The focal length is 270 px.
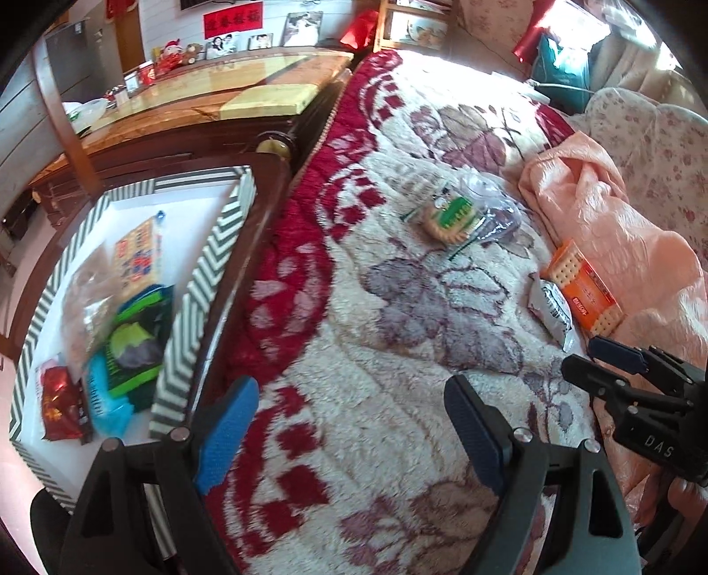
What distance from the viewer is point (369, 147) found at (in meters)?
0.351

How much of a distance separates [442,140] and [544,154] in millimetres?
181

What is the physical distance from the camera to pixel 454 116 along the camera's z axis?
1.115 ft

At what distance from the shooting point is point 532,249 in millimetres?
273

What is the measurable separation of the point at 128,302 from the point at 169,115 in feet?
1.767

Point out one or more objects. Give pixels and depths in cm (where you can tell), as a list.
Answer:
- dark wooden chair seat [261,186]: 26.6 cm
- round cookie pack [449,218]: 22.7 cm
- peach cloth [610,212]
- white-grey packet [551,309]: 20.0 cm
- wooden table [212,89]
- striped box [194,301]: 15.8 cm

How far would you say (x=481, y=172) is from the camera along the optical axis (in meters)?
0.367

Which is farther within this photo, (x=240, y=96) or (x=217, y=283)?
(x=240, y=96)

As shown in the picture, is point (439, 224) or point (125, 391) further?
point (439, 224)

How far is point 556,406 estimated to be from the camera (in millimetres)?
179

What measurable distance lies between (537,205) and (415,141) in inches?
8.57

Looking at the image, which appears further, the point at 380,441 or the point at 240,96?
the point at 240,96

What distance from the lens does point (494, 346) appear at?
7.27 inches

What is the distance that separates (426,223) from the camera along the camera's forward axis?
237mm

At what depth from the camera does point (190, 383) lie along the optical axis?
15.3 centimetres

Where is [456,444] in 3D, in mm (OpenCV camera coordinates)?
(73, 95, 159)

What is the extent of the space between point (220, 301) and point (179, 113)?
527 mm

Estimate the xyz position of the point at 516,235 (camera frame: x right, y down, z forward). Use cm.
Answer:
(20.3, -8.5, 27.9)
